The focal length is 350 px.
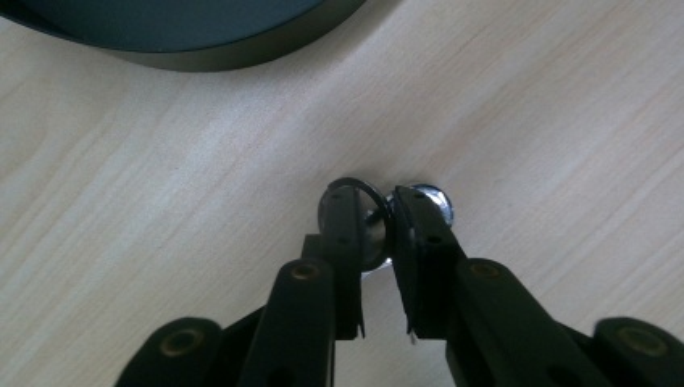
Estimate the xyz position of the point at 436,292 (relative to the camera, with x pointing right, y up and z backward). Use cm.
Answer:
(2.0, -2.1, -7.5)

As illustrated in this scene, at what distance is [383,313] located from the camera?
0.127m

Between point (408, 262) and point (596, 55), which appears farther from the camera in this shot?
point (596, 55)

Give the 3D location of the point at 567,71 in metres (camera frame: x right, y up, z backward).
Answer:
(0.075, 0.041, -0.115)

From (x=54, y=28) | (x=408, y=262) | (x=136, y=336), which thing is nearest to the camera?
(x=408, y=262)

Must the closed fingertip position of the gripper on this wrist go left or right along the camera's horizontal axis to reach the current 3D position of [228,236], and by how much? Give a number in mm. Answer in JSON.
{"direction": "left", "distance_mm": 49}

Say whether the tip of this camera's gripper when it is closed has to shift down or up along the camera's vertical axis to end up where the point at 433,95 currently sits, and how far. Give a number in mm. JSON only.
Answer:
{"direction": "up", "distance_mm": 40}

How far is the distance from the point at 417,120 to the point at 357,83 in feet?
0.076

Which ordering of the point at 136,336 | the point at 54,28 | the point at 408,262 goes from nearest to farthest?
the point at 408,262 → the point at 54,28 → the point at 136,336

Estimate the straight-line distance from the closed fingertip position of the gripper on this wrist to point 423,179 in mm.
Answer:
23

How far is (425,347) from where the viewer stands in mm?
130

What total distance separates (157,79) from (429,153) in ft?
0.298

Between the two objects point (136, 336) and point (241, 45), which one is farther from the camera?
point (136, 336)

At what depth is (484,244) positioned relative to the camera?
12.5 centimetres

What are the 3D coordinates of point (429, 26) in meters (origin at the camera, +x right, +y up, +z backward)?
(0.028, 0.053, -0.111)

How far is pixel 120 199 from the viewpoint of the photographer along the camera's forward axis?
11.5cm

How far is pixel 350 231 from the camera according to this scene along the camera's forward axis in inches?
3.12

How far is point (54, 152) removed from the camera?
11.1 cm

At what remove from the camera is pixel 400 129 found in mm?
116

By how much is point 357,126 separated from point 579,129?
0.077 metres

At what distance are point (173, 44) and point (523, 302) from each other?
11.6 centimetres

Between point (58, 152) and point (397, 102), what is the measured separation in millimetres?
110

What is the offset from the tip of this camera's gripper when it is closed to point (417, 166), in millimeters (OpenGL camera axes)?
(16, 17, -5)

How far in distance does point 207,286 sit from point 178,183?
0.037 meters

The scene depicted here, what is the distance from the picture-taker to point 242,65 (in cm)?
10.5

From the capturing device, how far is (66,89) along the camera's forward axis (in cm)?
10.8
